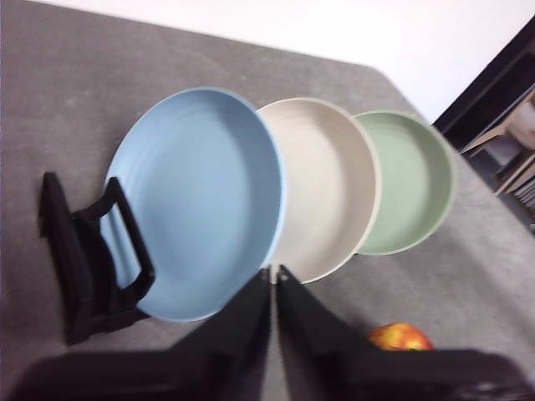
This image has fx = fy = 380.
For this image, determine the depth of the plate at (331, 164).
40.1 centimetres
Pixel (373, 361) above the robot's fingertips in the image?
no
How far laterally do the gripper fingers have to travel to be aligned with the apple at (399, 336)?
13.6 centimetres right
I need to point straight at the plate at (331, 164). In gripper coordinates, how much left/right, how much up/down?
6.1 centimetres right; 3.3 centimetres down
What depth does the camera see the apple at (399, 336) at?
41.1 centimetres
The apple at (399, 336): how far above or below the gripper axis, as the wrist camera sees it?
20.9 centimetres down
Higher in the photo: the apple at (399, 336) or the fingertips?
the fingertips
